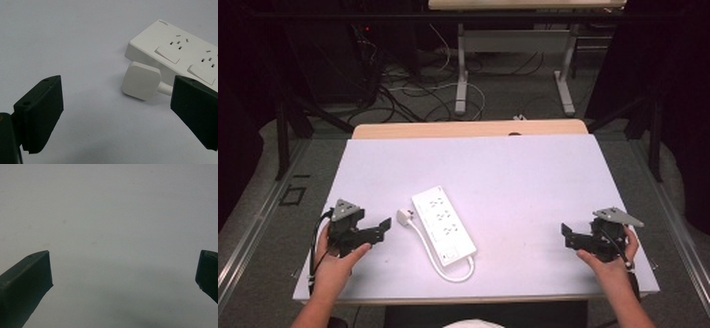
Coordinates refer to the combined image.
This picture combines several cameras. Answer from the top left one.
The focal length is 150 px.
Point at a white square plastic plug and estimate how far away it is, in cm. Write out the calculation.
Location: (141, 81)
Edge pixels: (143, 100), (153, 67)
Span in the image = √((153 - 143)² + (100 - 67)²) = 34 px
Physical span ≈ 3.7 cm
Depth = focal length × physical span / span in the image = 150 × 3.7 / 34 = 16.3 cm
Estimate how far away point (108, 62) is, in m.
0.200
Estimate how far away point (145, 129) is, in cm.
15.2
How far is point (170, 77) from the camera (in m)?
0.177
